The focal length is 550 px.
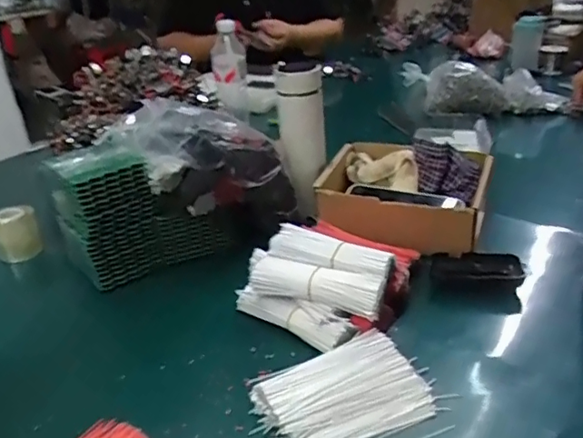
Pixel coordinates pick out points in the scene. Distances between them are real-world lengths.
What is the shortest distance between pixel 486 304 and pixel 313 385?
25.3 cm

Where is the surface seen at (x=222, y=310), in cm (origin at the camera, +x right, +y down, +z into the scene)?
(-8.4, 11.2, 67.7)

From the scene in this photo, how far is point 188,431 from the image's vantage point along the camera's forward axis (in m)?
0.516

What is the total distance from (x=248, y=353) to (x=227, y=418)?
9.3 cm

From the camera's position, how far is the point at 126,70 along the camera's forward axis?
0.893m

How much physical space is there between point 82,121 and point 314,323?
50.4 cm

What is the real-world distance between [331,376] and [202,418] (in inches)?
5.15

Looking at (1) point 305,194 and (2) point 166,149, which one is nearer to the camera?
(2) point 166,149

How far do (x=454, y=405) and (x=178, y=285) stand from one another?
0.377 m

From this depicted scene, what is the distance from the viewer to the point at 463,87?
1.274 meters

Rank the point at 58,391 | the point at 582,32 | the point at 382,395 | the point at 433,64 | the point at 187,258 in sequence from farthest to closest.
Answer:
1. the point at 433,64
2. the point at 582,32
3. the point at 187,258
4. the point at 58,391
5. the point at 382,395

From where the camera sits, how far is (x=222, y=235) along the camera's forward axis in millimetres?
761

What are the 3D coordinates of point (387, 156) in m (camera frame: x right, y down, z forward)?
(0.147, -0.095, 0.845)

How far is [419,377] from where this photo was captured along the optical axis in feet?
1.774

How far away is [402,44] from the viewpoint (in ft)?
7.791

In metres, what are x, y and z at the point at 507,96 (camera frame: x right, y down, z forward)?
(0.483, -0.274, 1.235)

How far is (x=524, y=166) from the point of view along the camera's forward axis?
1.118 meters

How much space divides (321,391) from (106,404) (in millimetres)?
217

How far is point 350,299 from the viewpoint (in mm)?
583

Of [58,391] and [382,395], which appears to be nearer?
[382,395]

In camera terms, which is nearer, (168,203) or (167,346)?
(167,346)

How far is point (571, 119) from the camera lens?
1085 millimetres

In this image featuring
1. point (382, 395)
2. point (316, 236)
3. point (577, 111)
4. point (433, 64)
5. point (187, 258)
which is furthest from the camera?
point (433, 64)
